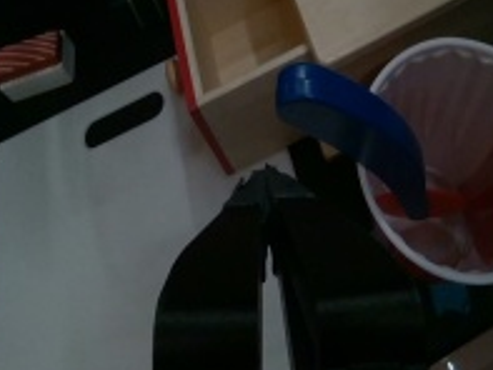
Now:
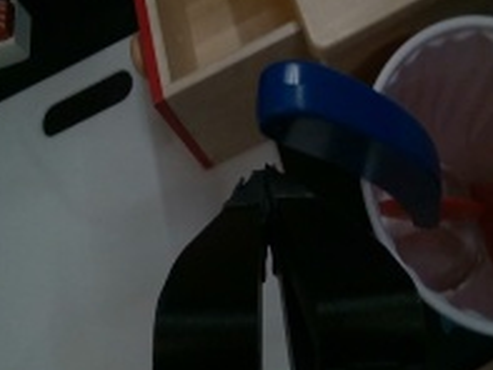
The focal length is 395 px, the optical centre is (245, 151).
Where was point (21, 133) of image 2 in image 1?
[66, 145]
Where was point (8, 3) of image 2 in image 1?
[58, 34]
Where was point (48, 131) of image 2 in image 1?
[91, 143]
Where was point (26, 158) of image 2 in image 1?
[70, 166]
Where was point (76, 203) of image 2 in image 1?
[114, 205]
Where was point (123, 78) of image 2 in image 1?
[155, 99]
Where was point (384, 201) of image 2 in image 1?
[382, 194]
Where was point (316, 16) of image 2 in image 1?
[322, 39]
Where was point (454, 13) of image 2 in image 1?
[437, 38]
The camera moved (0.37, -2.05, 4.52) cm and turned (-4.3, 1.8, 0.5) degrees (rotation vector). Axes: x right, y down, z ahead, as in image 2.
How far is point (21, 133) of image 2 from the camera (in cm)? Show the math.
Same point in image 1: (66, 145)
Lens distortion: small
With the camera's turn undone = (66, 145) rotated by (4.3, -1.8, -0.5) degrees = (50, 117)
Parallax in x = 50 - 21 = 29 px
Pixels from centre = 50 - 245 = -195 px
Depth = (focal length * move right - pixels from centre * move ahead) / parallax = (395 * 0.37 - (-195) * 4.52) / 29 = (146.15 - (-881.4)) / 29 = 1027.55 / 29 = 35.4 cm
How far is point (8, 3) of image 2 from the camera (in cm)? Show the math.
Same point in image 1: (58, 34)
Lens distortion: small, but non-square pixels can throw off triangulation
Estimated depth ≈ 35.2 cm
